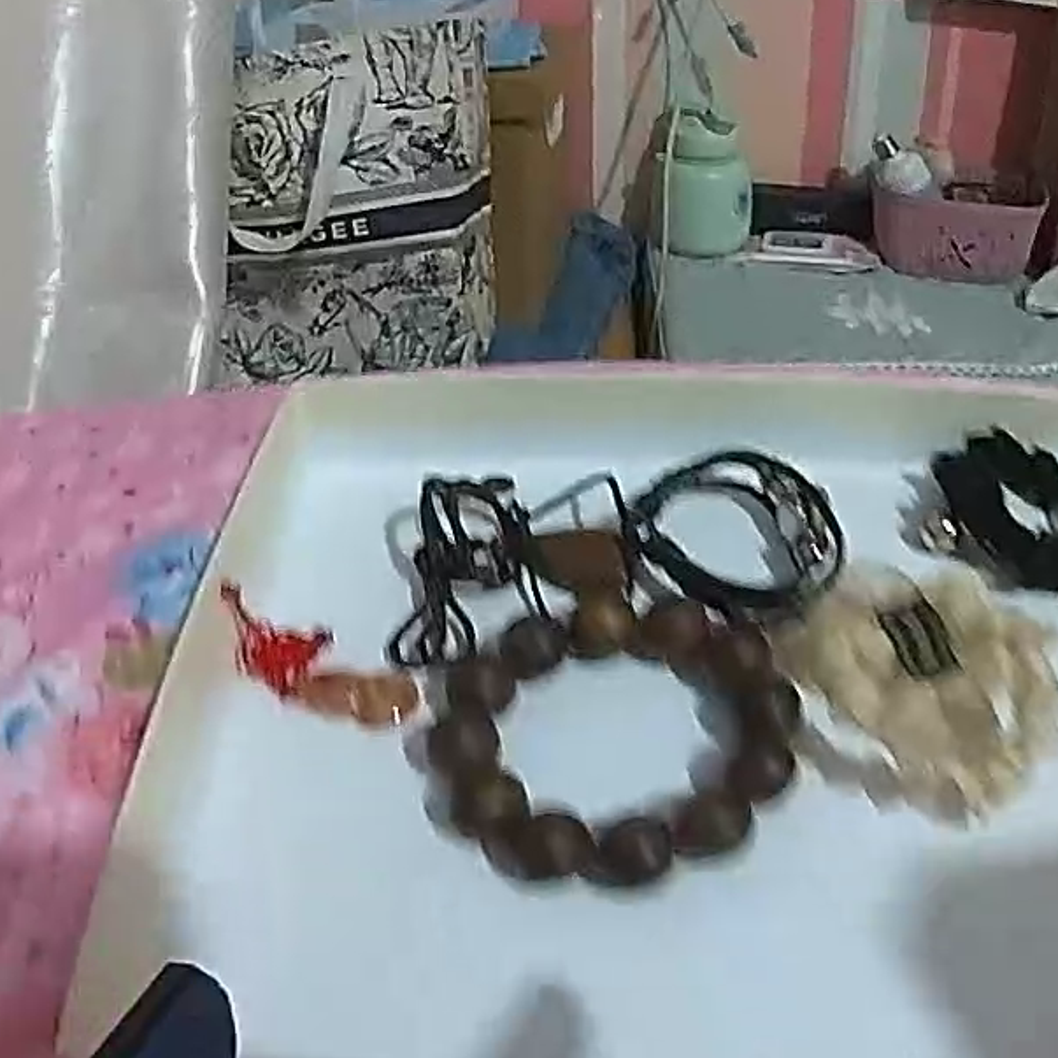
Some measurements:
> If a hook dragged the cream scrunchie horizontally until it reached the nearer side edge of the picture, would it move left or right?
right
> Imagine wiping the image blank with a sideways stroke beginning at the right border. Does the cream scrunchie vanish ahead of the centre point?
yes
